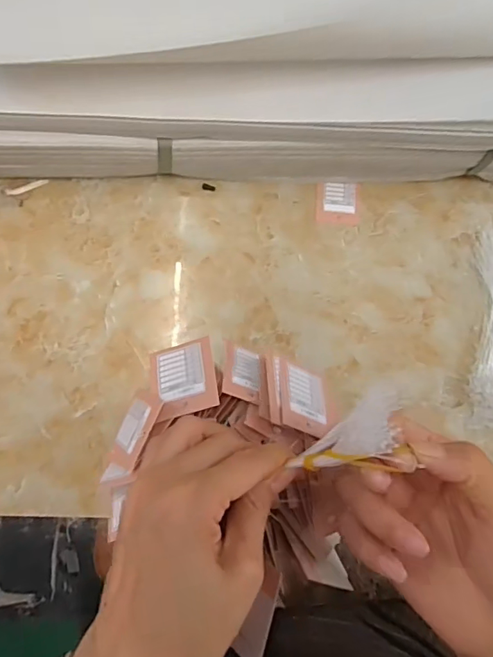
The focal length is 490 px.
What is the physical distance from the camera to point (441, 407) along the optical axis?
0.41m

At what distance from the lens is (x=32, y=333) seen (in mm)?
380

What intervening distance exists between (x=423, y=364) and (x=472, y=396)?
0.05m

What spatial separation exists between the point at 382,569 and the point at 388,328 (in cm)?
23.0

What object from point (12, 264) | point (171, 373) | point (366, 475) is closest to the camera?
point (366, 475)

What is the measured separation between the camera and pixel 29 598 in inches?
14.62

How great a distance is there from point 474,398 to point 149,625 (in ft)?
1.07

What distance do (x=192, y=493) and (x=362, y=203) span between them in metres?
0.31

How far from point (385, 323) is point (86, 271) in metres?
0.25

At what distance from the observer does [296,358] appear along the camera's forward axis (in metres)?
0.41

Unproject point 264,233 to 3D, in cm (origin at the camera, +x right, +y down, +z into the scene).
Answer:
(1.5, -8.1, 41.4)

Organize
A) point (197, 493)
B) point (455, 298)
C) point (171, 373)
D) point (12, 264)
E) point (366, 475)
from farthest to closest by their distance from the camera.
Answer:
1. point (455, 298)
2. point (12, 264)
3. point (171, 373)
4. point (366, 475)
5. point (197, 493)

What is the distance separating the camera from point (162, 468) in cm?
22.4

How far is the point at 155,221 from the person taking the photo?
1.319 ft

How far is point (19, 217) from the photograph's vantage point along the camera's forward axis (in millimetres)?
387

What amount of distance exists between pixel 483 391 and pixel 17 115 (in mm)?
417

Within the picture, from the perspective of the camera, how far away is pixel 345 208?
42.7 centimetres

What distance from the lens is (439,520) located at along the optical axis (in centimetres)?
24.8

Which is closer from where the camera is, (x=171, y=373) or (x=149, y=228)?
(x=171, y=373)

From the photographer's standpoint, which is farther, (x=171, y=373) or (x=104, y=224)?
(x=104, y=224)

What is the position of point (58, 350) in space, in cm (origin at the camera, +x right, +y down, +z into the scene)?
(-14.7, 1.7, 38.1)

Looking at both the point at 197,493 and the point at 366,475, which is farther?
the point at 366,475

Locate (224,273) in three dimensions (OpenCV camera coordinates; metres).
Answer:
(-0.018, -0.046, 0.405)
